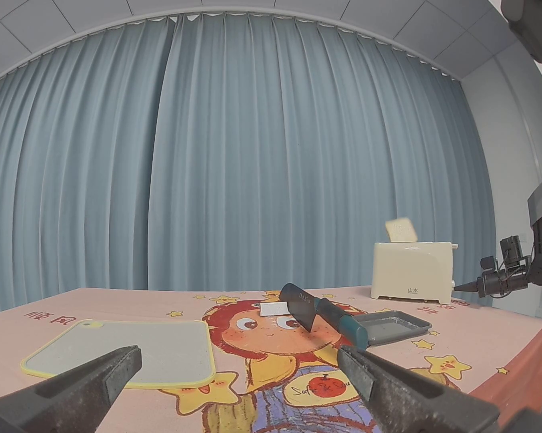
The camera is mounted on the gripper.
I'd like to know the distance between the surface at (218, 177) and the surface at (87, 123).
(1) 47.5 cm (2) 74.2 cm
2
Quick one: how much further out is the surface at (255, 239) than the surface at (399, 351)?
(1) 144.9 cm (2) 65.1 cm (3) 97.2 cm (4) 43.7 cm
2
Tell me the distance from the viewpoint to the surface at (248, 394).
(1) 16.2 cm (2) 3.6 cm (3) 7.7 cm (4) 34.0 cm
1
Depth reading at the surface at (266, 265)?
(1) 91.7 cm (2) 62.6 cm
1
